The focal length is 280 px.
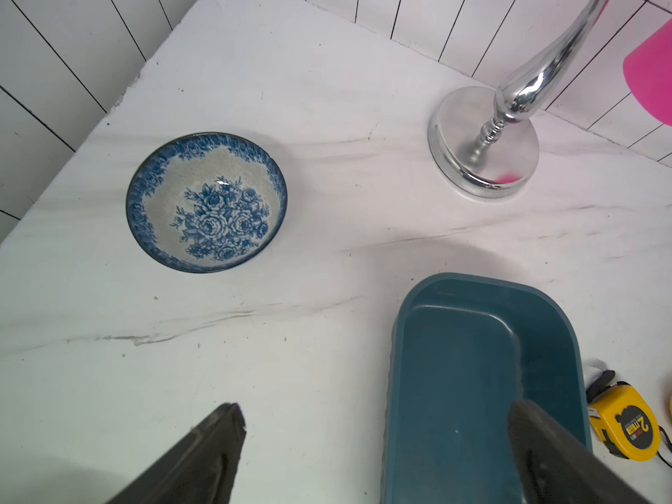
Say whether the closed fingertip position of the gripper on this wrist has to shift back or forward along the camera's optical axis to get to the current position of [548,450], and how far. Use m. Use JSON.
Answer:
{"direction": "back", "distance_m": 0.026}

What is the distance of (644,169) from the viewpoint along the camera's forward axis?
1.249ft

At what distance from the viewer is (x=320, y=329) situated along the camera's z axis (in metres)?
0.268

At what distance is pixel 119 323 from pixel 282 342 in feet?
0.440

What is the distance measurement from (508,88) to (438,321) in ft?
0.792

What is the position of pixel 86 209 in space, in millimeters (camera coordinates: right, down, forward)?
(-224, -36, 282)

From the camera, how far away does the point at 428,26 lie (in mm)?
356

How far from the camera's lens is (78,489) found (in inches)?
8.79

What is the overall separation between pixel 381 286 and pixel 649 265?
1.210 ft

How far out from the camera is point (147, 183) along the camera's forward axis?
25.4 centimetres

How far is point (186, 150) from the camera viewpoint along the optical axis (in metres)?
0.271

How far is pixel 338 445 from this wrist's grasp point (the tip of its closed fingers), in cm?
18.0

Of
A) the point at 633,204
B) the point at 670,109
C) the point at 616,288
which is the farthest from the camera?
the point at 633,204

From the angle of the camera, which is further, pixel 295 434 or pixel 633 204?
pixel 633 204

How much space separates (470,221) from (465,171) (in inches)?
2.19

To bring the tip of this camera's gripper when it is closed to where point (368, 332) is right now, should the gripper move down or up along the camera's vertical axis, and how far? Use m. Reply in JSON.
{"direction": "down", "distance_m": 0.023}

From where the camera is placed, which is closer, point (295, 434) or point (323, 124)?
point (295, 434)

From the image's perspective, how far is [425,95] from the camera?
1.209 ft

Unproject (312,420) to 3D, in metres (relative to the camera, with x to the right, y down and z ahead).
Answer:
(-0.019, 0.135, 0.246)

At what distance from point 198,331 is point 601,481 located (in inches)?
10.64

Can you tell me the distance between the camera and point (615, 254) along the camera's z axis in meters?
0.330

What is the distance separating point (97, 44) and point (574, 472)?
48.9 cm

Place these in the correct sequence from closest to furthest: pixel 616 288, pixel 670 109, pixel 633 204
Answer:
1. pixel 670 109
2. pixel 616 288
3. pixel 633 204

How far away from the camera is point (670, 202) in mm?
368

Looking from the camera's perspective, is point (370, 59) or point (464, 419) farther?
point (370, 59)

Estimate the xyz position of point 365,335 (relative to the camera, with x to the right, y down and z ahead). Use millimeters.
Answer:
(30, 75, 271)

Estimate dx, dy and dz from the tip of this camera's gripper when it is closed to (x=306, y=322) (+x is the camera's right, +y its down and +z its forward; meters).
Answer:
(-0.036, 0.012, 0.175)
